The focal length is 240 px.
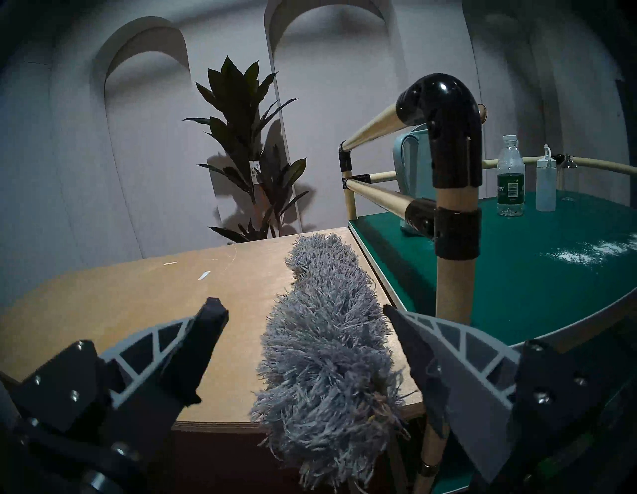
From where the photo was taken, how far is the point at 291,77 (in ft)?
4.881

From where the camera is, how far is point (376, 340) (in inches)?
8.39

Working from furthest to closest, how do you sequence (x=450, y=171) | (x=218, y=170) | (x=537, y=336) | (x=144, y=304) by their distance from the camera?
(x=218, y=170) → (x=144, y=304) → (x=537, y=336) → (x=450, y=171)

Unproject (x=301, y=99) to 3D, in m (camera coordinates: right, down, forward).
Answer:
(-0.079, -0.963, 1.531)

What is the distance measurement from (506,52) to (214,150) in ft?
7.470

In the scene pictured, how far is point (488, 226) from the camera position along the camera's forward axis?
1.565 ft

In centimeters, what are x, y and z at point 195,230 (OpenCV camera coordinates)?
(-86.8, -11.2, 173.8)

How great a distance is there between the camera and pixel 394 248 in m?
0.448

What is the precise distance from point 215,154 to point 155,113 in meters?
0.610

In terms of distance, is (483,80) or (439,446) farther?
(483,80)

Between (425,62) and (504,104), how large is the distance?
79.3 cm

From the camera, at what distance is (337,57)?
1.450 m

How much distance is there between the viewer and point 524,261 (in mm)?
314

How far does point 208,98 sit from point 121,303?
41.79 inches

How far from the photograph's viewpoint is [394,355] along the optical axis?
233 millimetres

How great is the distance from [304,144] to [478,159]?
5.298 ft

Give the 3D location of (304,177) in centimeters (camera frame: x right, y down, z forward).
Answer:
(-6.5, -47.5, 167.8)

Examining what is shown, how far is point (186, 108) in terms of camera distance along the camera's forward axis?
149.6cm

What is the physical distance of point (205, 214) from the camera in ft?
5.589

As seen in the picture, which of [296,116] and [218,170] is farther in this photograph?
[296,116]

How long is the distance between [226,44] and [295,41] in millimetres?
458

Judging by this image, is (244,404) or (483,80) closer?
(244,404)

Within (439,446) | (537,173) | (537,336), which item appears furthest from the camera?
(537,173)
